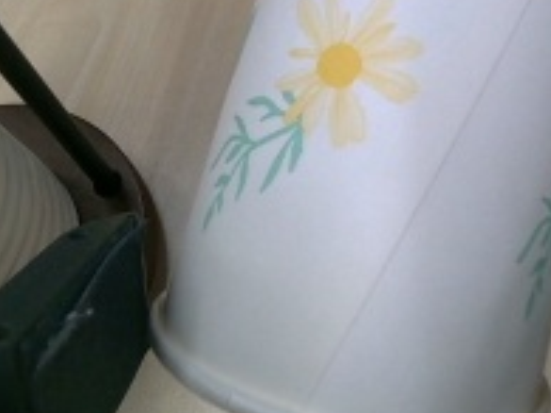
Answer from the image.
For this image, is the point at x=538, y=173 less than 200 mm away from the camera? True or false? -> True
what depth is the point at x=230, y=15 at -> That's 229 mm.
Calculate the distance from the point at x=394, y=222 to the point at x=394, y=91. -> 16 mm
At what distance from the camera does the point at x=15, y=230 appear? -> Roughly 152 mm from the viewpoint.
